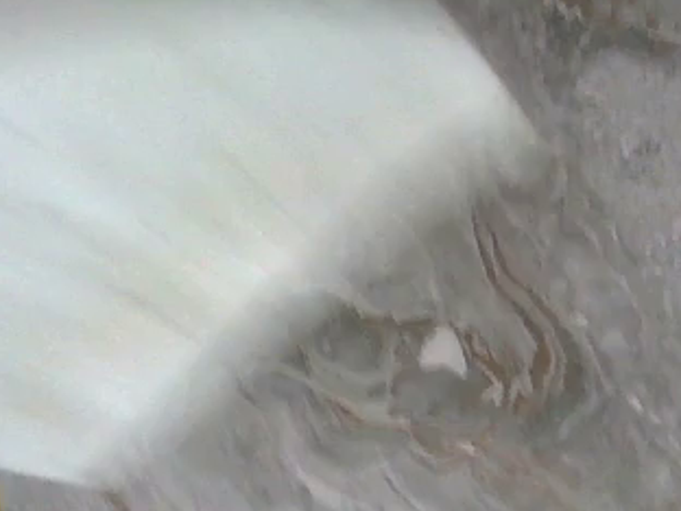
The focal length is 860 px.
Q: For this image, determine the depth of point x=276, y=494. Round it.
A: It's roughly 0.37 metres from the lens.
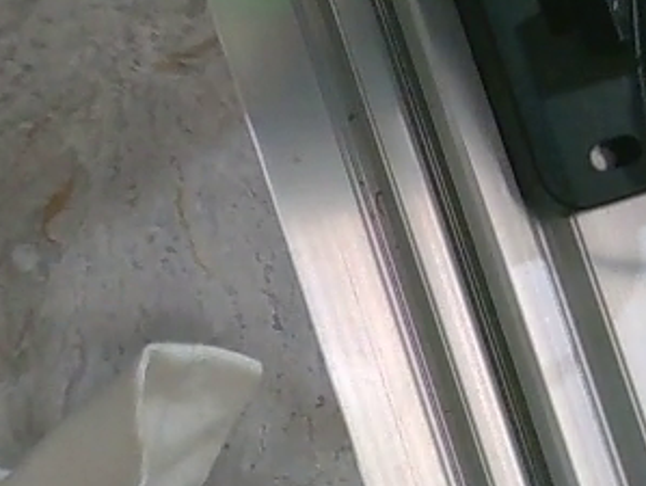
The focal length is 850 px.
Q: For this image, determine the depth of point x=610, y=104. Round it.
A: It's roughly 0.19 metres from the lens.
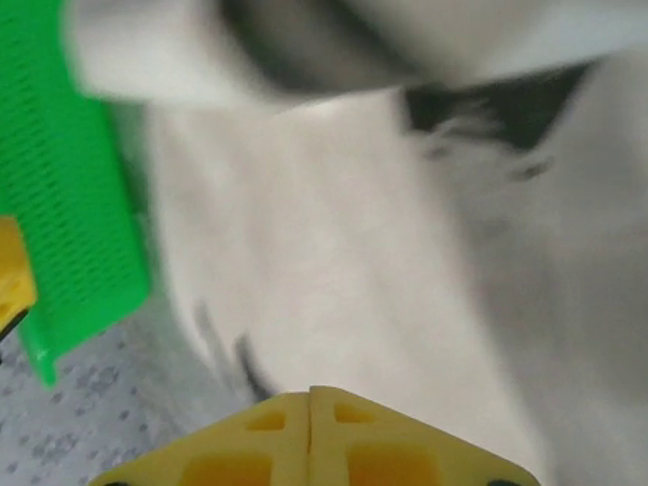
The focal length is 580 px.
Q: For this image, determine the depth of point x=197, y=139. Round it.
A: It's roughly 0.20 metres from the lens.
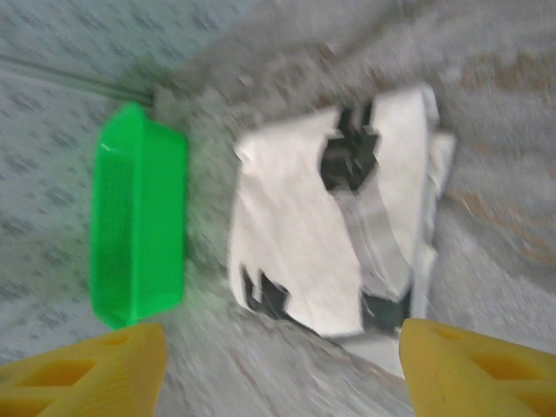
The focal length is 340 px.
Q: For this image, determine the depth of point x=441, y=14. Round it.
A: It's roughly 0.27 metres from the lens.
